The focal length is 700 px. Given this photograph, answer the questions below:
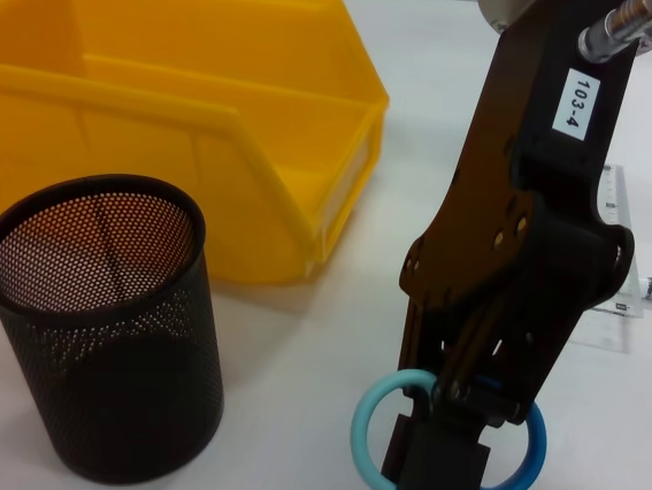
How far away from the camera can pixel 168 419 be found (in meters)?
0.28

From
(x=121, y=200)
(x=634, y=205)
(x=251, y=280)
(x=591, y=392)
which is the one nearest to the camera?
(x=121, y=200)

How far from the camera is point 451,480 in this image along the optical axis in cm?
20.2

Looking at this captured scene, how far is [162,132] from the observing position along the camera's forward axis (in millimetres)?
325

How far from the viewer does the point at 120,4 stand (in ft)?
1.43

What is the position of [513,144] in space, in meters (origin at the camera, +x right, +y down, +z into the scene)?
(0.054, -0.029, 0.203)

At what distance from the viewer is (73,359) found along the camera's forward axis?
0.805ft

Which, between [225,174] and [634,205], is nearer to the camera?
[225,174]

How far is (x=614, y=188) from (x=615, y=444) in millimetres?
203

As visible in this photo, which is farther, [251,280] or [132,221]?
[251,280]

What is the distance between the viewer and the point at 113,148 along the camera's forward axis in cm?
34.3

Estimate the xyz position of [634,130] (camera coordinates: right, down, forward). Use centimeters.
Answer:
(22.4, -8.3, 52.1)

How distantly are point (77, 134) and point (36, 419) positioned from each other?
0.14m

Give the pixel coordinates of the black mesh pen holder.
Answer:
(107, 335)

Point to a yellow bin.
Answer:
[176,115]

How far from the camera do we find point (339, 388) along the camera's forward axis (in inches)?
13.33

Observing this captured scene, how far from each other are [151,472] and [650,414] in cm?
22.6

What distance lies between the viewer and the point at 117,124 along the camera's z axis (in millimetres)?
331

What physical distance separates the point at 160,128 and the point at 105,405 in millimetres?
129
